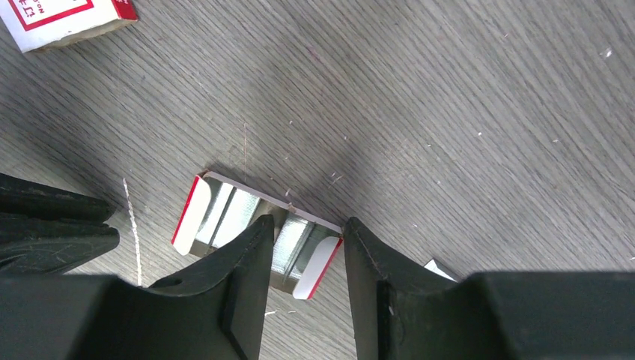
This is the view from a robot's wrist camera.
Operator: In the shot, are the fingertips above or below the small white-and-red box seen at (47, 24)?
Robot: Below.
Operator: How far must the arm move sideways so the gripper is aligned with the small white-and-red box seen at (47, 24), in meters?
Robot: 0.088 meters left.
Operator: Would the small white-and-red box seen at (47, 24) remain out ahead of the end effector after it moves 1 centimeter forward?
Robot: Yes.
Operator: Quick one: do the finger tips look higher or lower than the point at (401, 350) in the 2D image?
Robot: Higher.
